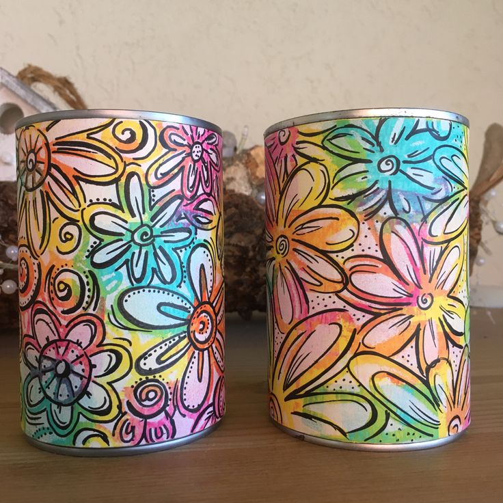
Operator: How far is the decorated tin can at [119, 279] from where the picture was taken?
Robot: ~11.4 inches.
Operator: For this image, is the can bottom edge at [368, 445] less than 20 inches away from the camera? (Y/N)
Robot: Y.
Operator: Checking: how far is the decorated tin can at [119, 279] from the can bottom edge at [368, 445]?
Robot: ~4.1 inches.
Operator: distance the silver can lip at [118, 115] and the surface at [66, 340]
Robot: ~3.1 inches.
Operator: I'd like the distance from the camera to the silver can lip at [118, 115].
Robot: ~11.3 inches.
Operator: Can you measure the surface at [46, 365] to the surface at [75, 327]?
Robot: ~0.7 inches.
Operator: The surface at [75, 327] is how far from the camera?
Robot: ~11.5 inches.
